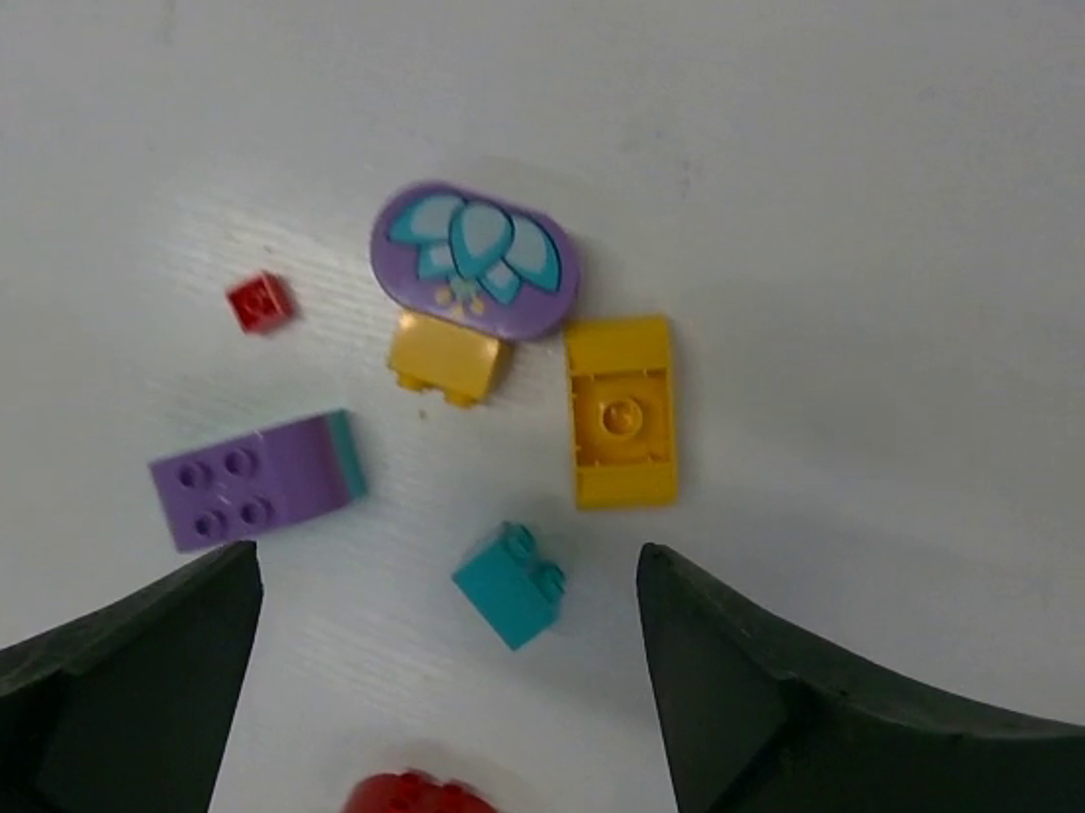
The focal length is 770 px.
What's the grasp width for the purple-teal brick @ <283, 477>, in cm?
approximately 3.0 cm
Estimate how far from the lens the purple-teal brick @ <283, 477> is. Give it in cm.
approximately 23.6 cm
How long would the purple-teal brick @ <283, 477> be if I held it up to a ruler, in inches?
approximately 2.5 in
